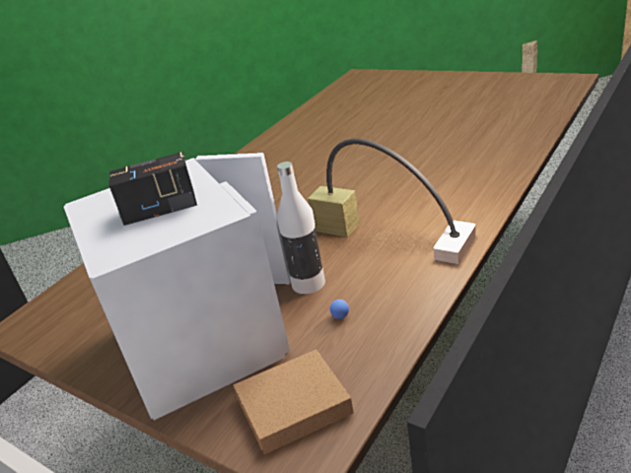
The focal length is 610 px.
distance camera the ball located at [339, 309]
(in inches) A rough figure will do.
49
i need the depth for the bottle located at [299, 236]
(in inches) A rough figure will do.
50
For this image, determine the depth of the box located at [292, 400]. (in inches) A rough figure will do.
41
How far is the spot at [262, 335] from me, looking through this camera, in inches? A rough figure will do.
45
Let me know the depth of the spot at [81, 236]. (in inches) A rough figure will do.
41
